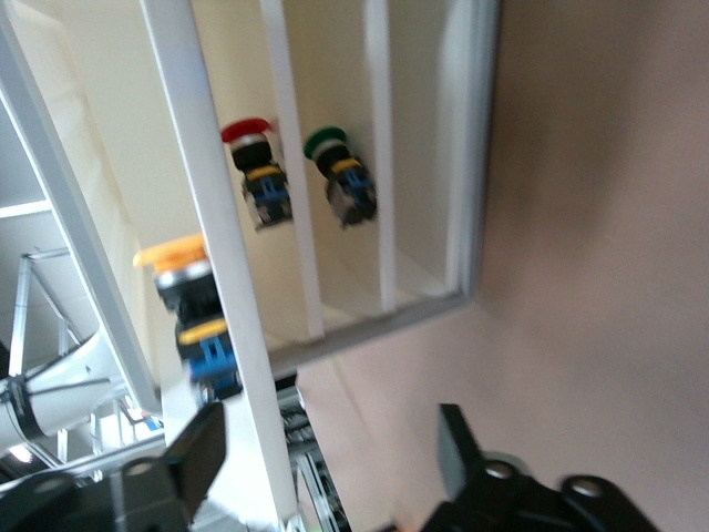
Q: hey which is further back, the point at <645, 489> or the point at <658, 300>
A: The point at <645, 489>.
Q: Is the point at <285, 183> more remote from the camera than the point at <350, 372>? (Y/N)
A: N.
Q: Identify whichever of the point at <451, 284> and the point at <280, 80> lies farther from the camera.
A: The point at <451, 284>.
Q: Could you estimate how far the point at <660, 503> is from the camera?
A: Around 26.7 centimeters.
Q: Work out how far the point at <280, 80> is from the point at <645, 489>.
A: Around 34.3 centimeters.
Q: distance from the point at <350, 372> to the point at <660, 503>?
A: Around 60.3 centimeters.
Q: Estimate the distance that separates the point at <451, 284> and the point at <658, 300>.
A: Around 17.2 centimeters.
